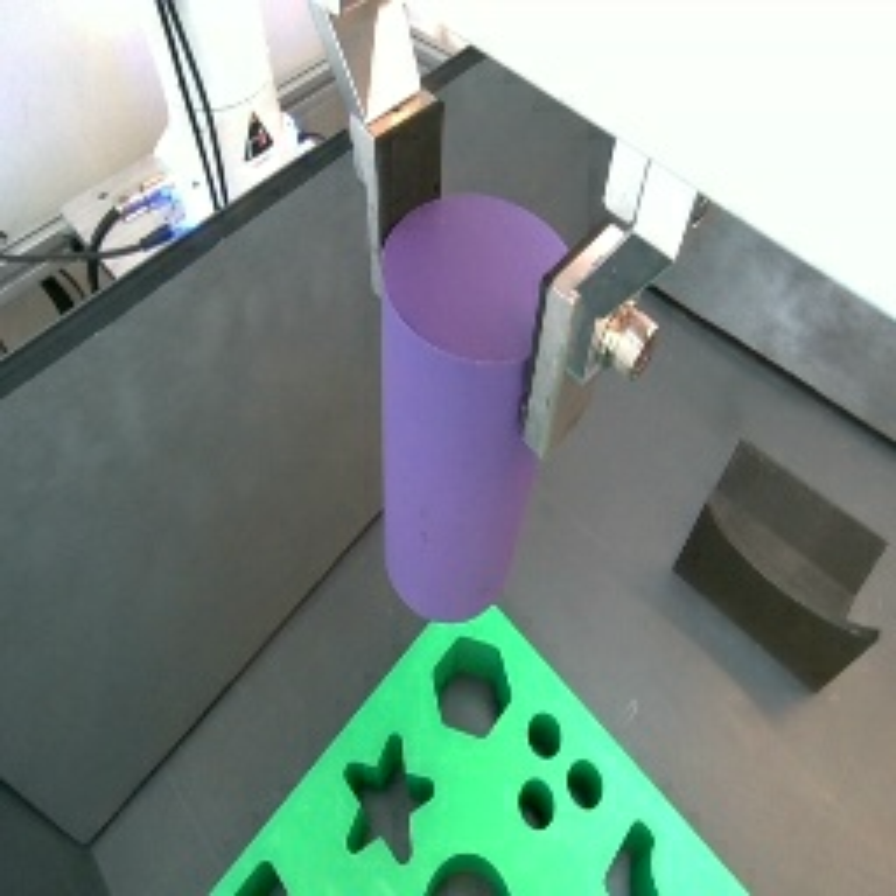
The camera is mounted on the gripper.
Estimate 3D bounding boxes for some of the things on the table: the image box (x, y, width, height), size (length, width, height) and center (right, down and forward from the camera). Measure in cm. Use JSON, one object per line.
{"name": "black curved block", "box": [676, 441, 210, 249], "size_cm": [11.9, 11.0, 6.3], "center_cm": [26.4, 6.0, 43.2]}

